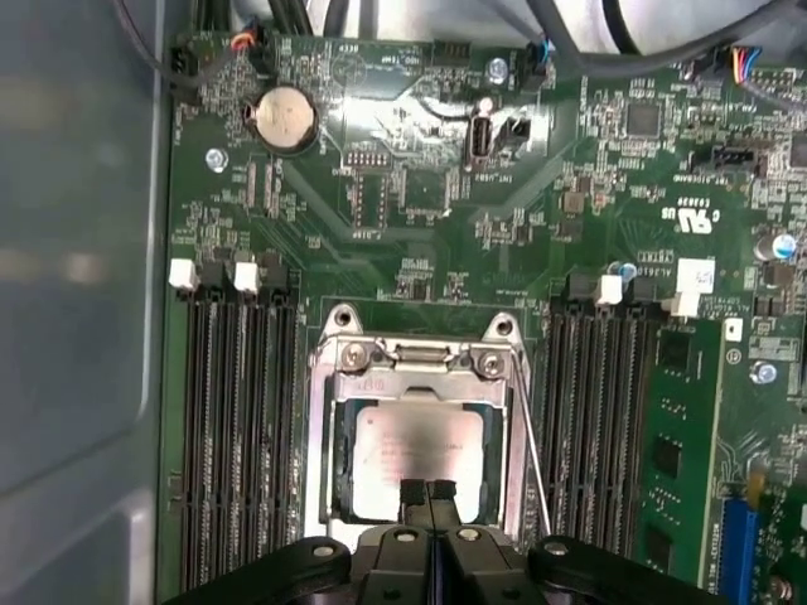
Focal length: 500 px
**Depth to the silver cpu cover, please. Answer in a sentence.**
From where the picture was taken, the silver cpu cover is about 16.8 centimeters away.

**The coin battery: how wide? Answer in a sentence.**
The true width of the coin battery is 2.2 centimeters.

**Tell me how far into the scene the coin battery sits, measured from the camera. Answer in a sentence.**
The camera depth at the coin battery is 16.5 centimeters.

